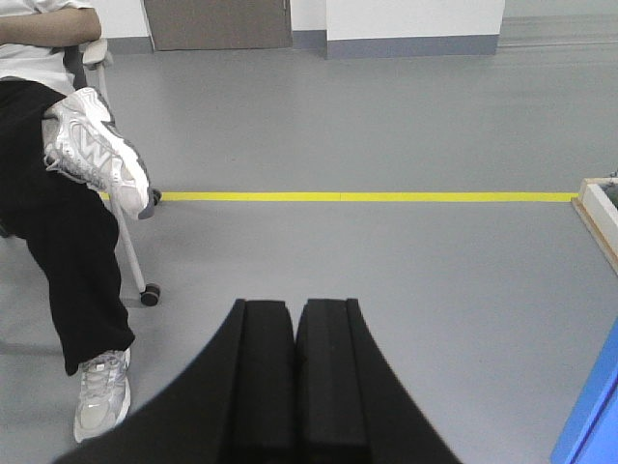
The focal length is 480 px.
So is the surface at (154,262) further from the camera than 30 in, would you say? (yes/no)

Yes

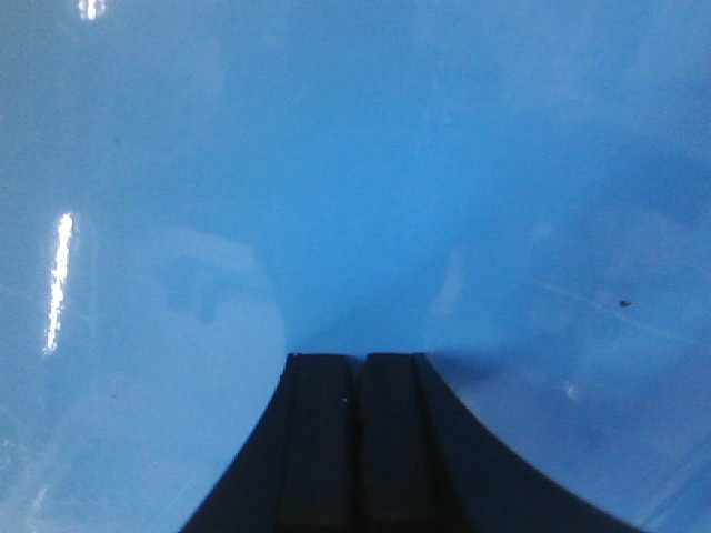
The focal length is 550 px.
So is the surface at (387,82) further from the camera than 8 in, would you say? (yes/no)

No

